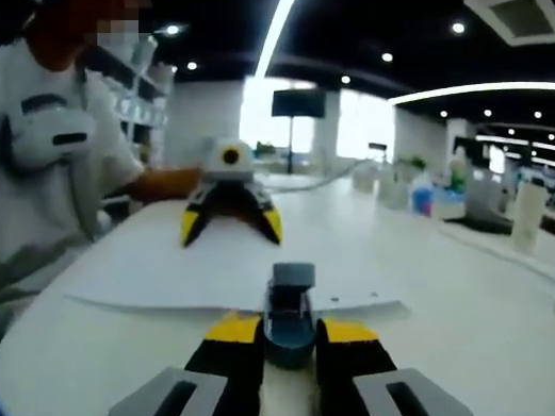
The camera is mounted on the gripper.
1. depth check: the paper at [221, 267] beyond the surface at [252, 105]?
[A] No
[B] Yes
[A]
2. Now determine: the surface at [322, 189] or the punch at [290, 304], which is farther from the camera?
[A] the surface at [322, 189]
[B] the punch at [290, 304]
[A]
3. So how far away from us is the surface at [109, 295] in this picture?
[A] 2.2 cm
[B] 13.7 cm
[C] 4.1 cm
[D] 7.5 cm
[B]
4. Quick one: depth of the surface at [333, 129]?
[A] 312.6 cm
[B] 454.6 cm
[B]
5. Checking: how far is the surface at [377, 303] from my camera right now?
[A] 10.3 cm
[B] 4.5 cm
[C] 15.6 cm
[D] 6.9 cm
[C]
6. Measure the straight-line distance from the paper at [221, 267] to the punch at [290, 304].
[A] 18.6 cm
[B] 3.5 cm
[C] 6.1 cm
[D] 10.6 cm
[D]
